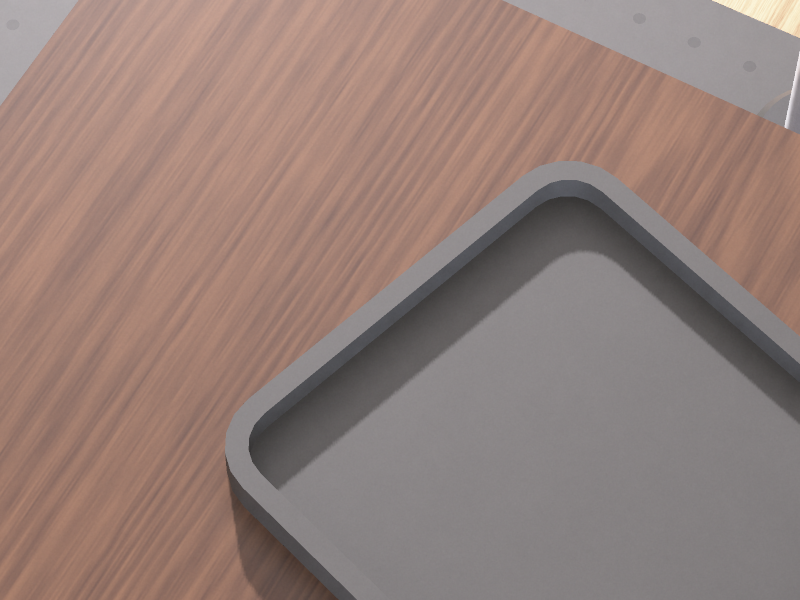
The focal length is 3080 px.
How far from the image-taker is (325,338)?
0.861m

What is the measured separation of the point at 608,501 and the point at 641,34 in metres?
0.678

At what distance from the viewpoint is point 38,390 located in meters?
0.866

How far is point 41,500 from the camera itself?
2.785ft

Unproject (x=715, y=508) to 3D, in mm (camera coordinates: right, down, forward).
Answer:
(87, 57, 845)

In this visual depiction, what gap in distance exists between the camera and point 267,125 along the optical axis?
91.1 centimetres

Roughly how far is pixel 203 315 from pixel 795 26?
170.2 cm

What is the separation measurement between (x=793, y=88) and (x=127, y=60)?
1.735 ft

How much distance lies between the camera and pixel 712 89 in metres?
1.479

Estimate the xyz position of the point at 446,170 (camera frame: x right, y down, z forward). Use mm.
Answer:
(14, -38, 903)

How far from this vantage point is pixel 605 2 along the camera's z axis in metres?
1.505

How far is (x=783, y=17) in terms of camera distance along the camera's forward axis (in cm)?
252.6

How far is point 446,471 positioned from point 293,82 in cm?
13.9

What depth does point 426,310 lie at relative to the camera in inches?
34.48

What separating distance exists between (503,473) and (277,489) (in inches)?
2.46

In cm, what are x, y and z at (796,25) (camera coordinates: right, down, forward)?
(32.5, -22.5, 252.2)

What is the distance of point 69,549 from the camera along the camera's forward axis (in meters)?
0.841

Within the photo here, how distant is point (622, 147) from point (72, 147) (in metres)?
0.162
